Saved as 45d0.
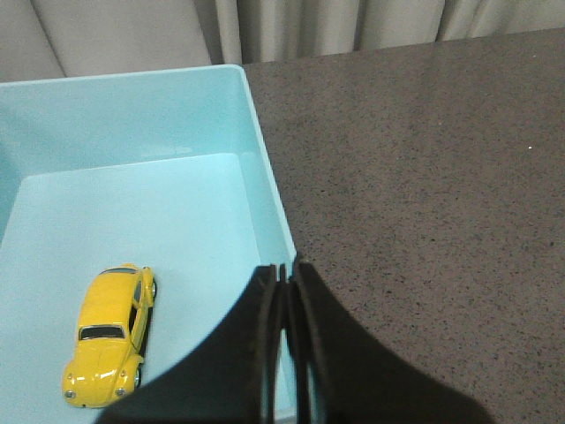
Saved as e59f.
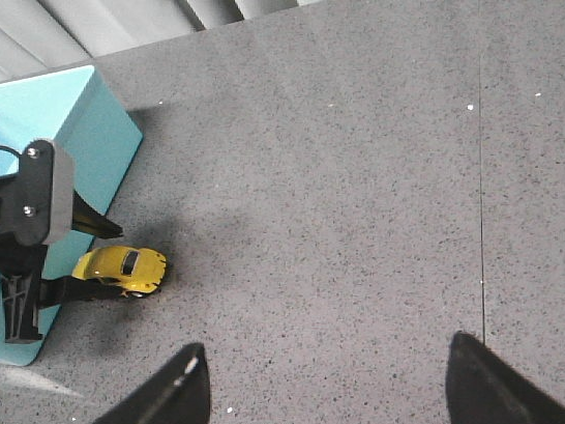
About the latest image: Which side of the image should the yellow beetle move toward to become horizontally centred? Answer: right
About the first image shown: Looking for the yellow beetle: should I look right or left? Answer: left
